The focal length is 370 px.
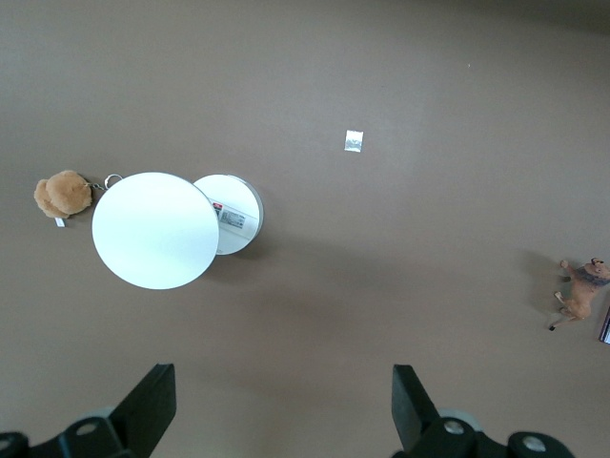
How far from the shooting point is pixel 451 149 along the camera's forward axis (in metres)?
0.543

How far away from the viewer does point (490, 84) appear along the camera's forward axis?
526 millimetres

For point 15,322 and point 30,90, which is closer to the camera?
point 30,90

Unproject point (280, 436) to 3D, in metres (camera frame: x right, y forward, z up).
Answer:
(-0.047, 0.629, -0.348)

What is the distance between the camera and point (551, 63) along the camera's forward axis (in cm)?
51.9

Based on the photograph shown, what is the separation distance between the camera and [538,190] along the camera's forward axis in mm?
549

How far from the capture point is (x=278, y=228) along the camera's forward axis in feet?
1.873

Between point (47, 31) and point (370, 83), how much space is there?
47.7 cm

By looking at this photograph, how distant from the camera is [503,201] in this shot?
0.553 meters

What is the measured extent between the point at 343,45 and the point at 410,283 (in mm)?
368

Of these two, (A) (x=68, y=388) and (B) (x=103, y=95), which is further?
(A) (x=68, y=388)

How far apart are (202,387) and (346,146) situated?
460 mm

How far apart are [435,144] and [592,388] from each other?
475 mm

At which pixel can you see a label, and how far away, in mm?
(229,217), 544 mm

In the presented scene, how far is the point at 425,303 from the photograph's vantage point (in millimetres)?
583

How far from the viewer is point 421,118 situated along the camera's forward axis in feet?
1.763

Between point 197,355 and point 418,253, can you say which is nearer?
point 418,253

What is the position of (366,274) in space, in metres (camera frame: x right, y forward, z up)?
(0.091, 0.578, -0.064)
